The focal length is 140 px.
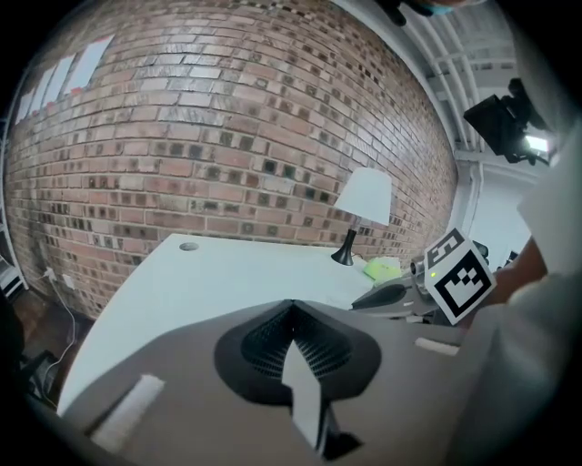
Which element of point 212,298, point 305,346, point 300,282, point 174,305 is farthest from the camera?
point 300,282

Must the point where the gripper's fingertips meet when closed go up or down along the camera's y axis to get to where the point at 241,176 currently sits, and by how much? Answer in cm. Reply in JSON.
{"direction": "up", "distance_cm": 24.4}

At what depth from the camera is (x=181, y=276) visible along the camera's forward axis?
0.24 m

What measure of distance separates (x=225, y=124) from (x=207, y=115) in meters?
0.07

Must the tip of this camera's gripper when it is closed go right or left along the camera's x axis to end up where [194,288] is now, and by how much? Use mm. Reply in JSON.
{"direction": "left", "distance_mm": 193}

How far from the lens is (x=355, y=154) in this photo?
21.96 inches

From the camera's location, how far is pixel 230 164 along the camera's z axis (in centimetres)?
40.9

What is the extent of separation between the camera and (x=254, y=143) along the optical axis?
1.350 ft

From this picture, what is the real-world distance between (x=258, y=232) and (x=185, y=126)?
456mm

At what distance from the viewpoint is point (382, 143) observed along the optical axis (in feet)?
1.94

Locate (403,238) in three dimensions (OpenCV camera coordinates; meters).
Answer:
(0.990, 0.061, 0.988)

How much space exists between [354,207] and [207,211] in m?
0.49

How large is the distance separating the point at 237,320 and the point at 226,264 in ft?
0.99

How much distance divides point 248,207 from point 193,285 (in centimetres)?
32.0

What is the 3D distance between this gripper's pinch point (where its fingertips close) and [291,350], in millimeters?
135

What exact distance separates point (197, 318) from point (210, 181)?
0.40 metres

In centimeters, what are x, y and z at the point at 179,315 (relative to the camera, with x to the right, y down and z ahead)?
(-17.4, 13.3, 16.3)

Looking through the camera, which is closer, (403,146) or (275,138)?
(275,138)

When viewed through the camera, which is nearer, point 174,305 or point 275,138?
point 174,305

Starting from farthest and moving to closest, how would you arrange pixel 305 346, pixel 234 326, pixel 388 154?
pixel 388 154 → pixel 305 346 → pixel 234 326

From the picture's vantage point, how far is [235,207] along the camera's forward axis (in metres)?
0.46

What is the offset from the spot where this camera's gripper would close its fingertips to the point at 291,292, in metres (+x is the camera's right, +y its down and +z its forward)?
(-0.003, 0.084, 0.186)

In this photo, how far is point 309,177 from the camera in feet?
1.72

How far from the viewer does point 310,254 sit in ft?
1.73

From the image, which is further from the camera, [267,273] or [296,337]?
[267,273]

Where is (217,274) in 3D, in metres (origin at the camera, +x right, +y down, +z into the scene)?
(-0.165, 0.099, 0.290)

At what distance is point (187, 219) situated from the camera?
0.42 metres
